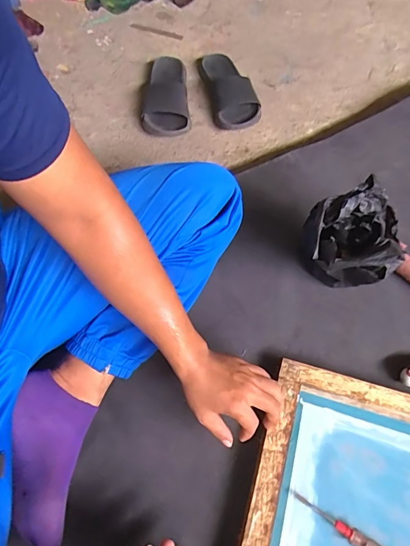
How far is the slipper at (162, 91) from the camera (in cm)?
94.6
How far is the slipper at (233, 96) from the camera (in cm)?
97.9
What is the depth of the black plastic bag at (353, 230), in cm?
64.9
